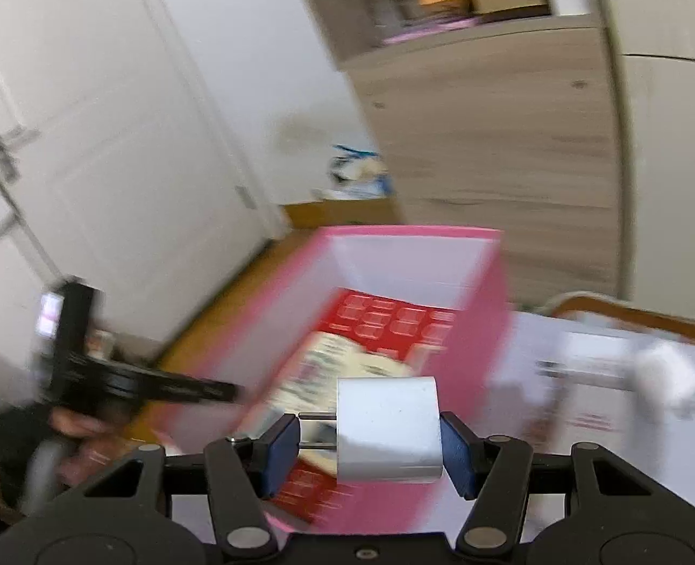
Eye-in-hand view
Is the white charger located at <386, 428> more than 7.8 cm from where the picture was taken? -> yes
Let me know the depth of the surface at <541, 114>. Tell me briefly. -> From the viewpoint of this photo, the surface at <541, 114> is 51.2 cm away.
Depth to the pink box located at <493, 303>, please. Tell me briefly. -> The distance from the camera to the pink box located at <493, 303> is 33.0 cm.
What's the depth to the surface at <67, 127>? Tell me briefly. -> In camera coordinates, the surface at <67, 127> has a depth of 99.3 cm.
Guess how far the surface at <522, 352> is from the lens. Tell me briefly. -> In this image, the depth of the surface at <522, 352> is roughly 34.9 cm.
